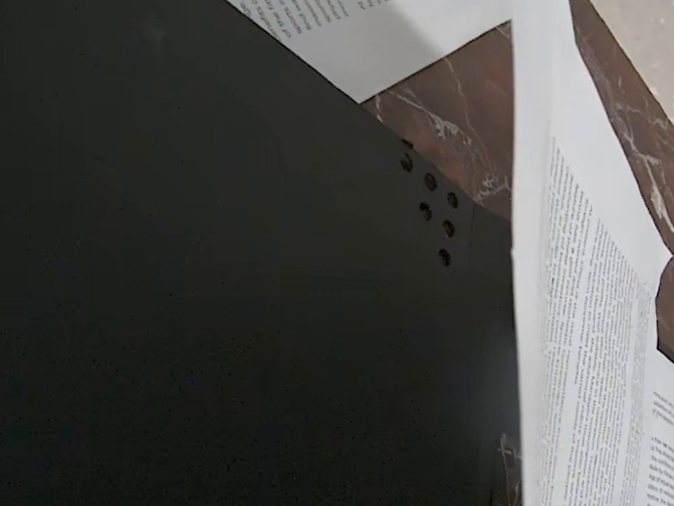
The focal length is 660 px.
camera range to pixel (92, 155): 22 centimetres
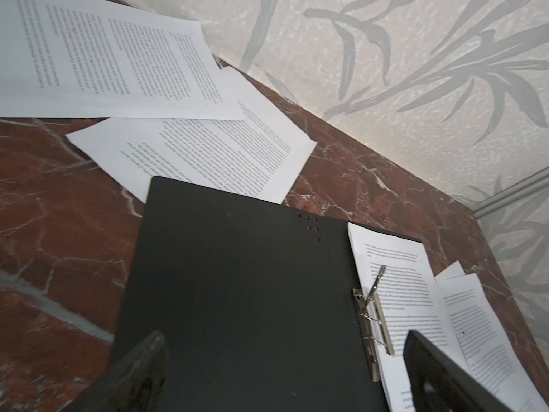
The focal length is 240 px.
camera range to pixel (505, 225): 68 centimetres
